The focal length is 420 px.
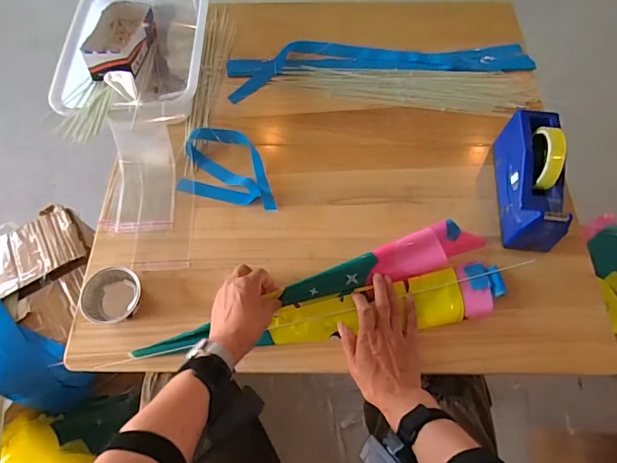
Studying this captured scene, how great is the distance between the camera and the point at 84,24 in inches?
31.83

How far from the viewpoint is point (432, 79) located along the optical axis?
81.5 cm

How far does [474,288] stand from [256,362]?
33.5 cm

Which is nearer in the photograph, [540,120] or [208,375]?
[208,375]

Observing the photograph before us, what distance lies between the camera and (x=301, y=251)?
67.0 cm

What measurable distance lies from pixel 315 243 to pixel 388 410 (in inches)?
10.57

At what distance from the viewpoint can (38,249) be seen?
0.886 metres

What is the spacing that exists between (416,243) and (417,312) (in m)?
0.103

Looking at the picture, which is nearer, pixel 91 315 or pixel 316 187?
pixel 91 315

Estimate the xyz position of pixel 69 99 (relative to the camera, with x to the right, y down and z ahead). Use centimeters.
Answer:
(-41.1, -22.6, 72.7)

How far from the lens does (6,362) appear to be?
767 mm

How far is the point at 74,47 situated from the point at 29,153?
83.5 cm

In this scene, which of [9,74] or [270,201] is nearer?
[270,201]

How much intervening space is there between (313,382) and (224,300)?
2.010 ft

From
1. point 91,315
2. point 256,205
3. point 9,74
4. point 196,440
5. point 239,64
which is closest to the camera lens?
point 196,440

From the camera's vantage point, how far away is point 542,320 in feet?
2.043

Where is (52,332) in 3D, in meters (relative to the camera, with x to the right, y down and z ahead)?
(-0.497, 0.196, 0.822)

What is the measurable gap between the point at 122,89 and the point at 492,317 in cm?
71.6

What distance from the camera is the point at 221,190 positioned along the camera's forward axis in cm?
71.4

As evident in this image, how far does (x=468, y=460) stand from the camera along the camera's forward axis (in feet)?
1.303

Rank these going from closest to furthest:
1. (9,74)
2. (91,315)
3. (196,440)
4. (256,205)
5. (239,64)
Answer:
(196,440) → (91,315) → (256,205) → (239,64) → (9,74)

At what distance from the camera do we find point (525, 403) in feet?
3.503

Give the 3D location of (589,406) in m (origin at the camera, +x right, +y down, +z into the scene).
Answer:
(0.667, 0.415, 1.006)
